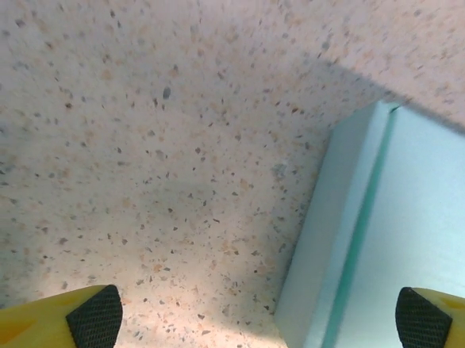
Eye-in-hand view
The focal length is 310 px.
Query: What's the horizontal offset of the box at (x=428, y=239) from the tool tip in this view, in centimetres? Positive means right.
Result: 6.5
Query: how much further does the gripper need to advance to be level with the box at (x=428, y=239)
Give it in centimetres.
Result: 3.1
